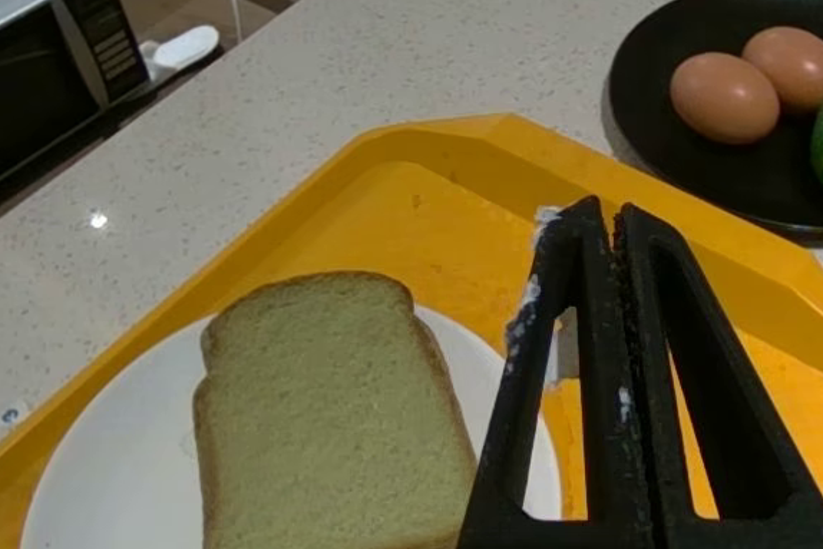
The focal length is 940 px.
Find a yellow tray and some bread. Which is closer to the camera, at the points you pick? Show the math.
Yellow tray: at (416, 207), depth ≈ 48.6 cm
Bread: at (333, 446), depth ≈ 37.1 cm
Compare the depths: 37.1 < 48.6
Closer: bread
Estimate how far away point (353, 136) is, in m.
0.523
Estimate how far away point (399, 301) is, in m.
0.402
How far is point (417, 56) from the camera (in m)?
0.569
